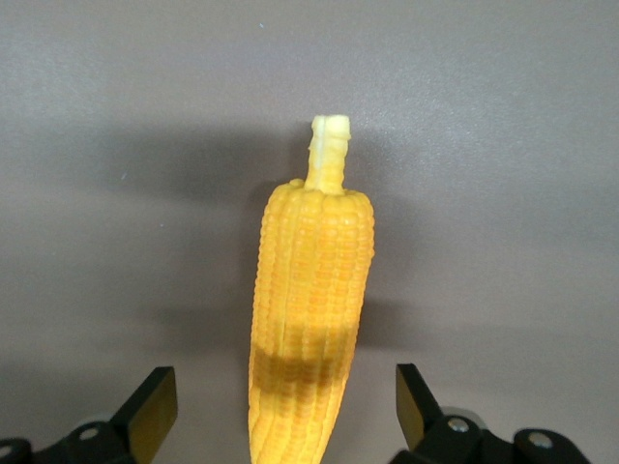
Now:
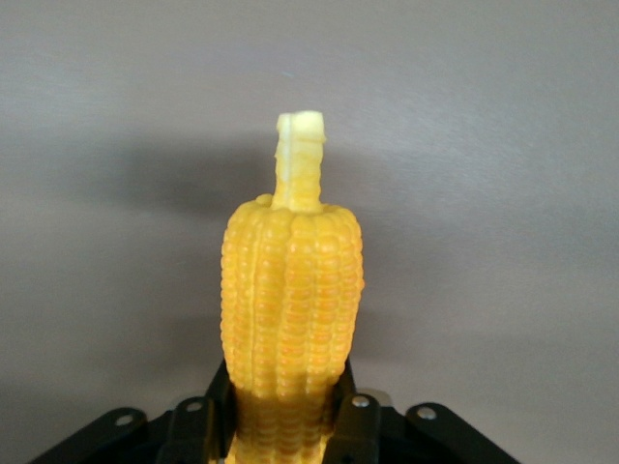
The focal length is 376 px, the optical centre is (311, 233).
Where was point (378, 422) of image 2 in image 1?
on the gripper
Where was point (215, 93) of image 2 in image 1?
[189, 46]
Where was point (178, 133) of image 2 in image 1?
[153, 90]
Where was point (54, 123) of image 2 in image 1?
[27, 81]
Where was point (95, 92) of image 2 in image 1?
[66, 48]
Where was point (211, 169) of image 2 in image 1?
[188, 126]
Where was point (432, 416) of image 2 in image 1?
on the gripper
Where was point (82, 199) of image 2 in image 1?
[60, 160]
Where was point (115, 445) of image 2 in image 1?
on the gripper
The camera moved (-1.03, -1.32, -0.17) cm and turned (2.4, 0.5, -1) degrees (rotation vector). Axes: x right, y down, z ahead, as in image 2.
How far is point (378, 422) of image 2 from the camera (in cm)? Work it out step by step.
In image 1: it moves with the camera, so can't triangulate
Estimated depth ≈ 10.6 cm
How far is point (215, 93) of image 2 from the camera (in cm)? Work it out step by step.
In image 1: (189, 46)
Lens distortion: small
With the camera's turn undone = (189, 46) rotated by (-2.4, -0.5, 1) degrees = (191, 63)
Disparity in y = 63 - 93 = -30 px
Pixels from centre = 63 - 233 = -170 px
Depth = (focal length × move down - pixels from centre × move ahead) / disparity = (376 × (-1.32) - (-170) × (-0.17)) / (-30) = (-496.32 - 28.9) / (-30) = -525.22 / (-30) = 17.5 cm
